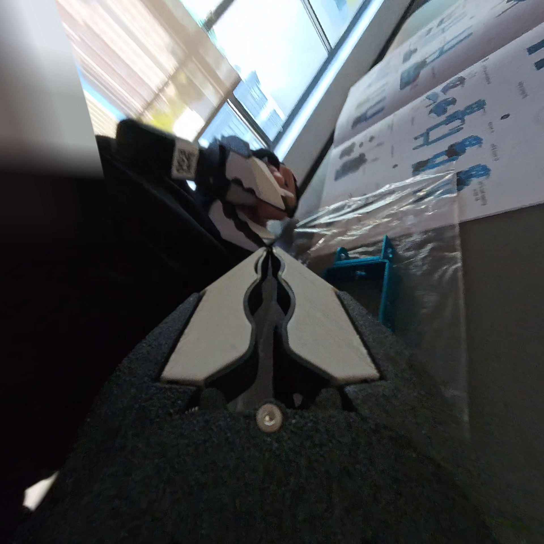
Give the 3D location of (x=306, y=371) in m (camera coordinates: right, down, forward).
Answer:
(0.010, 0.029, 0.068)

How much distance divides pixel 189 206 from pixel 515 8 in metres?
0.42

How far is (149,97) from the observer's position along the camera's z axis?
4.850 feet

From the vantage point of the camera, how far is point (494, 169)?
0.18 meters

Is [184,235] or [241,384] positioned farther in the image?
[184,235]

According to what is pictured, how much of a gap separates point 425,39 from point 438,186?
1.032ft

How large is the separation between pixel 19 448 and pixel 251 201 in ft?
1.06

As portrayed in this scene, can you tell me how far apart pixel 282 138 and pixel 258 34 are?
2.556 ft

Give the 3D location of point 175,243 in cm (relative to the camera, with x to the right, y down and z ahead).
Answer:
(-13.5, -4.1, 32.2)

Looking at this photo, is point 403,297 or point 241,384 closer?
point 241,384

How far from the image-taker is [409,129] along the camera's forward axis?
26.2cm

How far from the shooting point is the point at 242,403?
8.89 inches

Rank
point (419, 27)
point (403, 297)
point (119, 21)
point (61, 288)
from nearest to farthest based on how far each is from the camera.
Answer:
point (403, 297) → point (61, 288) → point (419, 27) → point (119, 21)

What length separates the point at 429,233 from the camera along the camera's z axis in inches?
7.26

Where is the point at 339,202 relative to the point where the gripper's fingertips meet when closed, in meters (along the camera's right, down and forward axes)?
(0.085, -0.072, 0.134)

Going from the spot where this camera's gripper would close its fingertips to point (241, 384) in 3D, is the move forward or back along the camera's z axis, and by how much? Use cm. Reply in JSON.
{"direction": "back", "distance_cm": 7.9}

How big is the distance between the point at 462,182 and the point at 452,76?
0.17 metres

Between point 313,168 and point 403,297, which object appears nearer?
point 403,297

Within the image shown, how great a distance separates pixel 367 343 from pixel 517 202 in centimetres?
17.1

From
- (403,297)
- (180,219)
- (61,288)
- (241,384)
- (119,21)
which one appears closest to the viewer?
(241,384)

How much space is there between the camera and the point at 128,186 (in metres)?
0.28

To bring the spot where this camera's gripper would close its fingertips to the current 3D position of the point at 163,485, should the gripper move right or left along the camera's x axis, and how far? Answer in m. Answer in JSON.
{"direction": "left", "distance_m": 0.019}

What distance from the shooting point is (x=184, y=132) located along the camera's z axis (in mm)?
1602

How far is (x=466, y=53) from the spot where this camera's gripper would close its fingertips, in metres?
0.33

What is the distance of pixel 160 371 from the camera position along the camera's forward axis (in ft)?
0.21

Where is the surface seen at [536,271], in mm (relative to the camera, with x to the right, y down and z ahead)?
(150, 0, 130)

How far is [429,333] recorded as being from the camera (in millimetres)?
150
